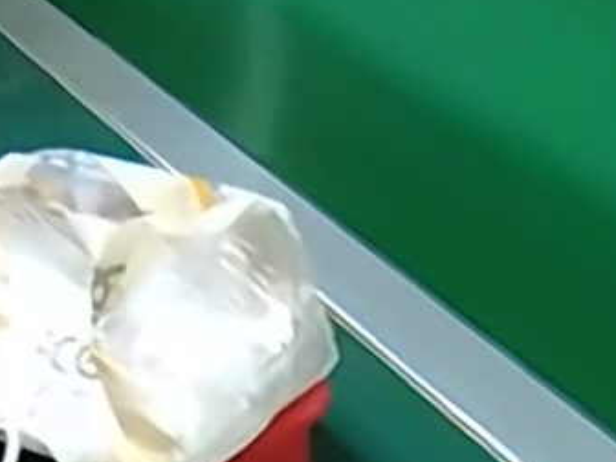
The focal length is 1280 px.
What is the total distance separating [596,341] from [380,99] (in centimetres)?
39.1

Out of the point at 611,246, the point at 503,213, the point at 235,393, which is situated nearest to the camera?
the point at 235,393

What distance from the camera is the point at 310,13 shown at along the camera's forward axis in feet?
5.16

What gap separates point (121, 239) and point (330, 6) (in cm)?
117.0

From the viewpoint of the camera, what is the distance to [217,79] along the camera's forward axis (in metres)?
1.67

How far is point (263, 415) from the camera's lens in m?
0.43

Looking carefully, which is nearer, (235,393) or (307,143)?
(235,393)

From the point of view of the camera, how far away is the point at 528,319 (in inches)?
61.51

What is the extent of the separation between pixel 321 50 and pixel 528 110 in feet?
0.91

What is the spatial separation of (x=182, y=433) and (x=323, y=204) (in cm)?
126.5

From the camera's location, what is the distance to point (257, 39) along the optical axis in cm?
162.3

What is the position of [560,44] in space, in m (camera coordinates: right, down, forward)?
(0.265, -0.197, 1.369)

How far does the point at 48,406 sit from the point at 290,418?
85mm

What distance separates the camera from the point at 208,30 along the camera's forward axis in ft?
5.52

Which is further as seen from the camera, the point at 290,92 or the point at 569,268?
the point at 290,92

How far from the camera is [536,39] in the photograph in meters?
1.39

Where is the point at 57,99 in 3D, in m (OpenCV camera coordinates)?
(-0.156, -0.082, 0.785)

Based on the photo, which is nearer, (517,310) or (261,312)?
(261,312)

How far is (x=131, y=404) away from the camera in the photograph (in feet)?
1.37

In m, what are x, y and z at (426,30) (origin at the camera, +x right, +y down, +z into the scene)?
(0.140, -0.239, 1.528)

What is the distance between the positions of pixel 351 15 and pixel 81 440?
116.4 centimetres

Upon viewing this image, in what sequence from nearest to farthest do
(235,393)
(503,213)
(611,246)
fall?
(235,393), (611,246), (503,213)

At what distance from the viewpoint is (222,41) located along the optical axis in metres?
1.67
